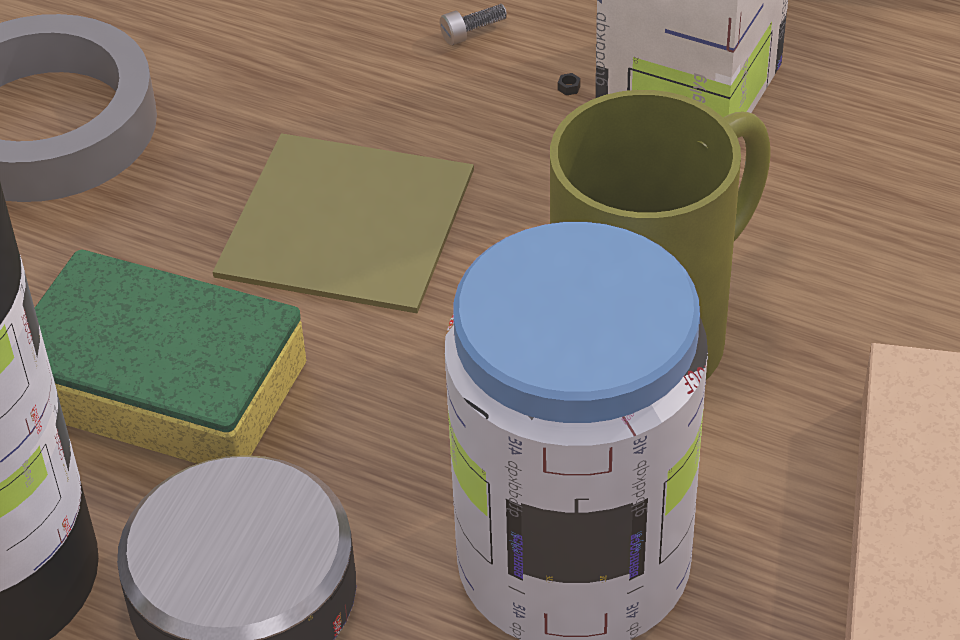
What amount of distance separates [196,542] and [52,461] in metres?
0.063

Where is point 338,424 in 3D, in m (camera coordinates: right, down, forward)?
(-0.057, 0.042, 0.830)

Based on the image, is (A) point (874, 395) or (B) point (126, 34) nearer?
(A) point (874, 395)

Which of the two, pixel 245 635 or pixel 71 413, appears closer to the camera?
pixel 245 635

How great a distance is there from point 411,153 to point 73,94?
0.548 feet

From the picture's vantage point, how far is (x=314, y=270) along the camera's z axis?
885 millimetres

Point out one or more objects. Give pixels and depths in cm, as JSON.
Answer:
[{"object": "nut", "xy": [569, 80], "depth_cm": 96.8}, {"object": "jar", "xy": [575, 431], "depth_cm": 66.1}]

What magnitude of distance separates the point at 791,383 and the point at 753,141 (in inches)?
3.91

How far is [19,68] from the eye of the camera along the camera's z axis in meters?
0.979

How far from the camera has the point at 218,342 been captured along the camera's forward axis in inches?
32.22

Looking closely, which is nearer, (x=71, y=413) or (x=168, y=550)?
(x=168, y=550)

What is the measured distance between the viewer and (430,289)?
2.888 ft

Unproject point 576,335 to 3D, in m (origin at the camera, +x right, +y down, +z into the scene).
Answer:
(0.031, 0.005, 0.667)

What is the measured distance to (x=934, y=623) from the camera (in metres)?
0.717

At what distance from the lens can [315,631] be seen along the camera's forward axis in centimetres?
73.9

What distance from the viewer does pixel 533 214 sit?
0.910 m

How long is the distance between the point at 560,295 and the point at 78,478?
0.660ft

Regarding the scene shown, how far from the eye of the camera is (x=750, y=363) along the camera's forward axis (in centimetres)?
84.6
